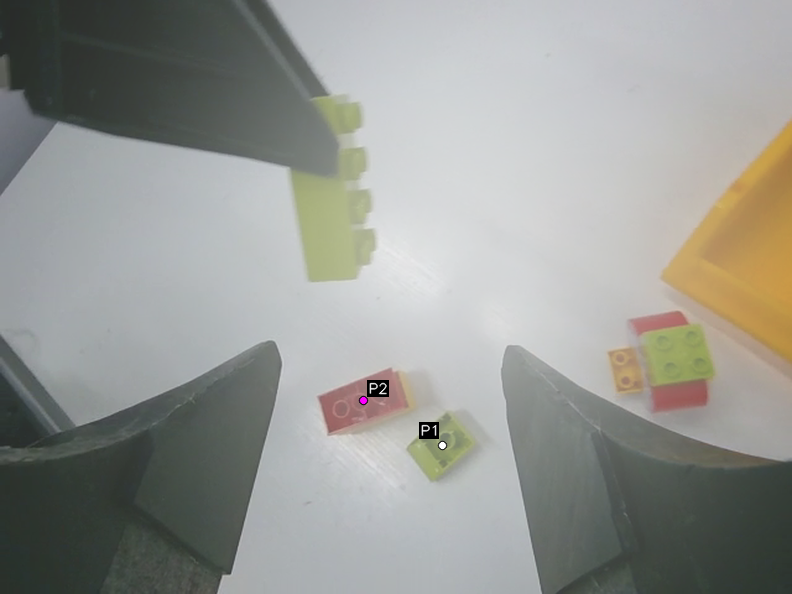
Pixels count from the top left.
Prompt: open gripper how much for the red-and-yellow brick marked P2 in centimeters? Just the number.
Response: 3.1

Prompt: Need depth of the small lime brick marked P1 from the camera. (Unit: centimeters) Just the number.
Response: 35.8

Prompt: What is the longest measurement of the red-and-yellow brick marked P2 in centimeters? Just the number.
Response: 6.6

